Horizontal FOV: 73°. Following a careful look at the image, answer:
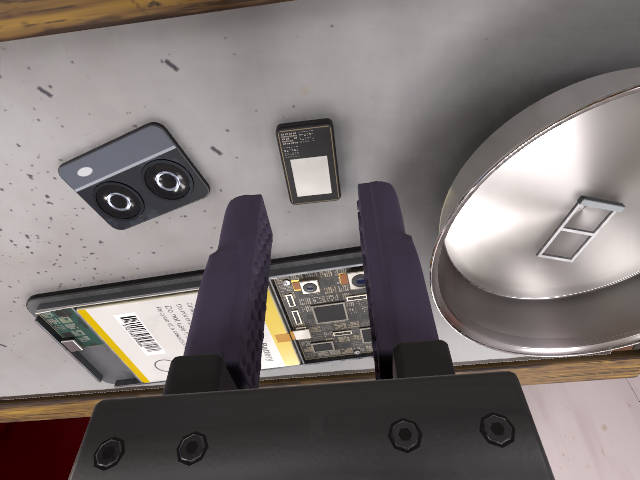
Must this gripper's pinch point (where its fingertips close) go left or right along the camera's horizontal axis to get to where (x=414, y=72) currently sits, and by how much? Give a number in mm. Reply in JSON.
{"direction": "right", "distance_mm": 29}

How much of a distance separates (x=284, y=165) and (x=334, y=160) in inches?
0.64

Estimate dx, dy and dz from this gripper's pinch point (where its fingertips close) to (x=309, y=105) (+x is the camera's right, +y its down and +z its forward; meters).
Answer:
(-0.001, -0.032, 0.001)

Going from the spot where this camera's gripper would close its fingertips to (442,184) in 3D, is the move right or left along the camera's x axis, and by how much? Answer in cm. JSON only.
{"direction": "right", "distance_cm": 4.5}

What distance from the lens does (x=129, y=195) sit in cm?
15.1

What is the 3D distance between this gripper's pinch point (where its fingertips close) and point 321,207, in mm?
28

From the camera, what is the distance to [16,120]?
0.134 meters

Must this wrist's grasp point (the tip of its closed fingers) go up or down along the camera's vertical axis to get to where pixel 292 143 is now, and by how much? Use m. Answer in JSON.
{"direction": "up", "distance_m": 0.021}

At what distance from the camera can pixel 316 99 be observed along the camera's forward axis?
130 millimetres

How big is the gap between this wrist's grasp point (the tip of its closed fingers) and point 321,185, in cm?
1.9

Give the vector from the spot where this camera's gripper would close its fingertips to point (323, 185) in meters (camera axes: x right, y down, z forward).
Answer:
(0.003, -0.009, 0.016)

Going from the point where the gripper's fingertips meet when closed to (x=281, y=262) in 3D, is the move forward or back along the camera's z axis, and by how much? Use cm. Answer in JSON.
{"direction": "forward", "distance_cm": 4.3}

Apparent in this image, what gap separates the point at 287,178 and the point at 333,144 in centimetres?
2.0

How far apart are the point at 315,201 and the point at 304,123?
0.029 m

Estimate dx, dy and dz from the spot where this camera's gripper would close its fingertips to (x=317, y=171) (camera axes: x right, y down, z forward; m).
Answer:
(0.001, -0.013, 0.012)

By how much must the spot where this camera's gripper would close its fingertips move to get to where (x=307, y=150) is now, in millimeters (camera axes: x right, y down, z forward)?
(-2, -19, 7)

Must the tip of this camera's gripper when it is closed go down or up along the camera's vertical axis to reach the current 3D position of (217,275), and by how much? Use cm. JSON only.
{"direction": "down", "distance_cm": 1.8}

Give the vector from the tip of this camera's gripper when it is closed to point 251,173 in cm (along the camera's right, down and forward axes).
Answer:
(-2.1, -1.4, 1.8)

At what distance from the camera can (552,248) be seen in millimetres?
161

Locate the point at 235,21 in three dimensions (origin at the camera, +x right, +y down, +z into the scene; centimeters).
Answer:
(-2.2, -5.8, 11.5)
